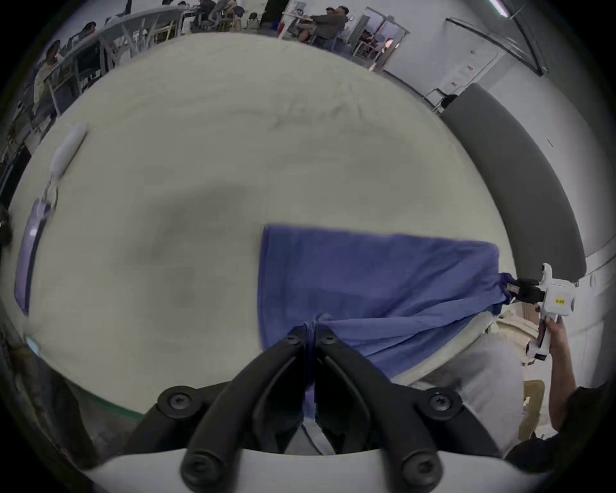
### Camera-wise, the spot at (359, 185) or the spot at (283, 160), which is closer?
the spot at (283, 160)

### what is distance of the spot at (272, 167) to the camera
19.9 centimeters

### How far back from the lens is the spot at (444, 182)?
38.2 centimeters

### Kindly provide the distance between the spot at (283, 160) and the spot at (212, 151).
8.8 centimeters

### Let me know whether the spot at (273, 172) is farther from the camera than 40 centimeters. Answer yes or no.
no

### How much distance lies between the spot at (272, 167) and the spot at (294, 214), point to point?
6.6 centimeters

